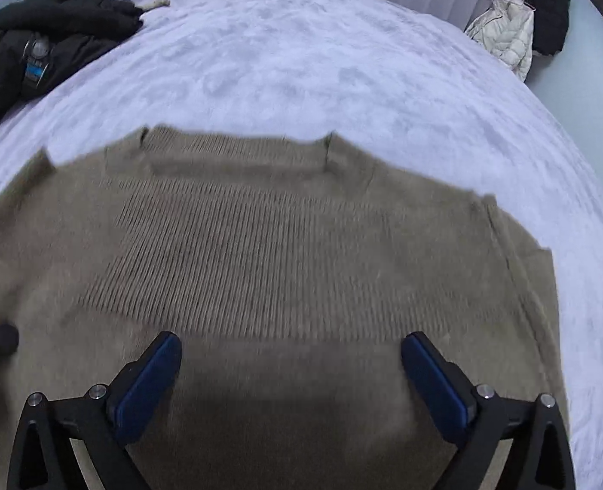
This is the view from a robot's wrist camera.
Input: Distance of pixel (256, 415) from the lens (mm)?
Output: 84 mm
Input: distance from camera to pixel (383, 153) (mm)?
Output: 174 mm
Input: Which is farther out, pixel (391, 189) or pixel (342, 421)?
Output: Pixel (391, 189)
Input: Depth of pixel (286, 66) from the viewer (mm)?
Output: 224 mm
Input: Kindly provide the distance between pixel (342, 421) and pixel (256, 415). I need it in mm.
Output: 34 mm
